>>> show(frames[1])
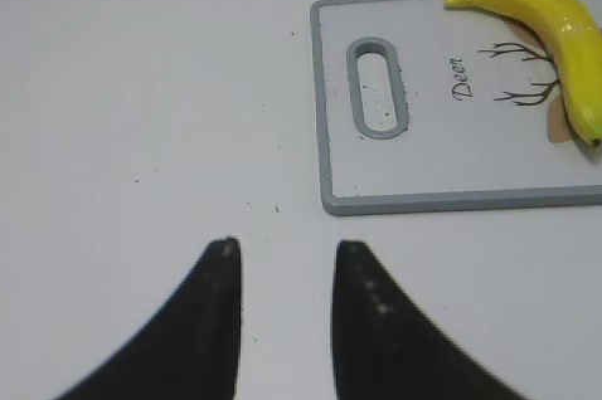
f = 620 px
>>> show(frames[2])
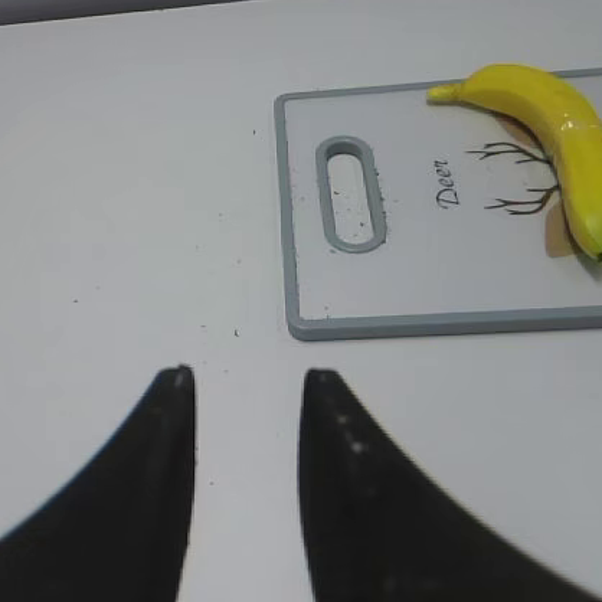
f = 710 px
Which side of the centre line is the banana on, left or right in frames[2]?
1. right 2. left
1
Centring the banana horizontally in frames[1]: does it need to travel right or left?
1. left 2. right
1
